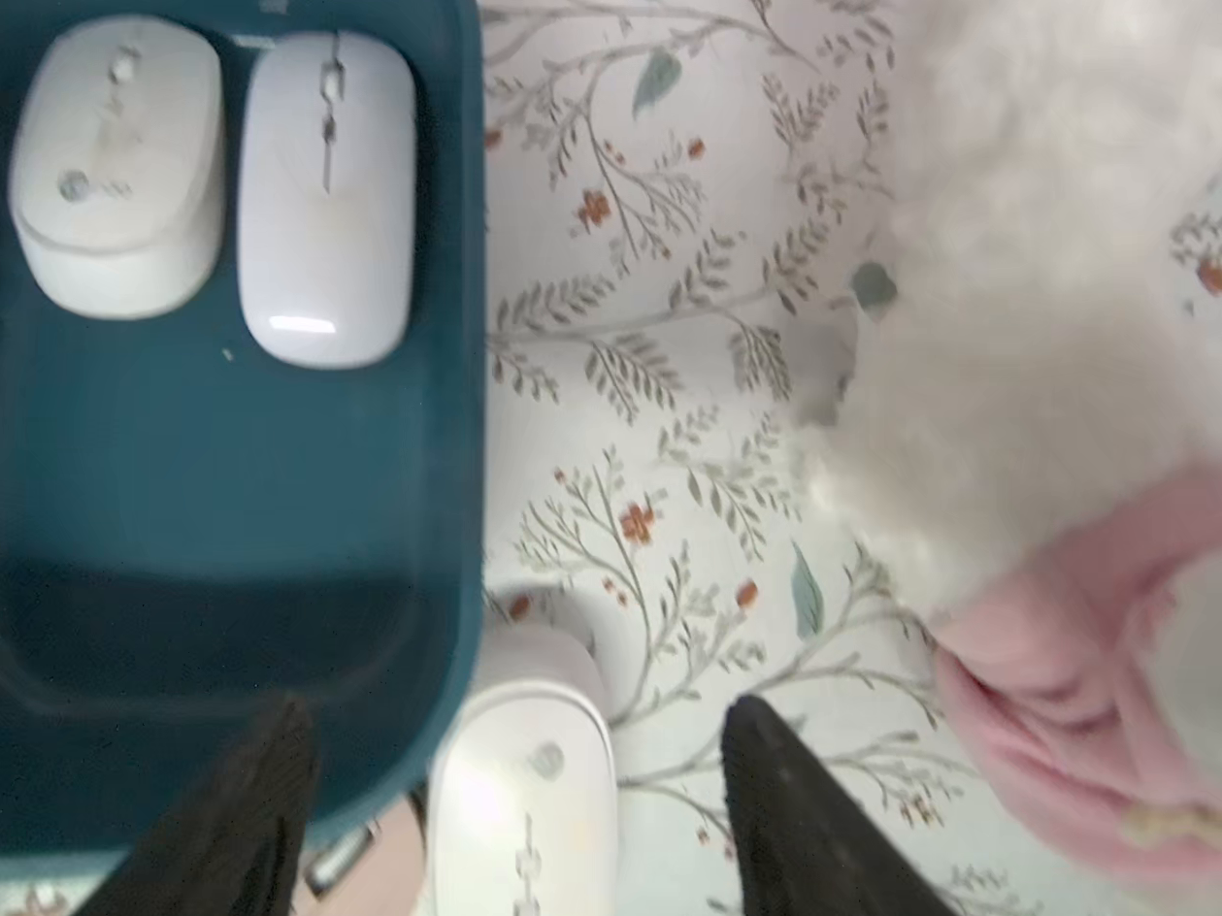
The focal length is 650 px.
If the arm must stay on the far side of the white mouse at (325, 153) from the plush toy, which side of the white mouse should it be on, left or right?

Left

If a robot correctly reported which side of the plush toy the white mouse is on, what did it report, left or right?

Left

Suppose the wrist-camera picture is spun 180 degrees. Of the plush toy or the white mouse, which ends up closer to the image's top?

The plush toy

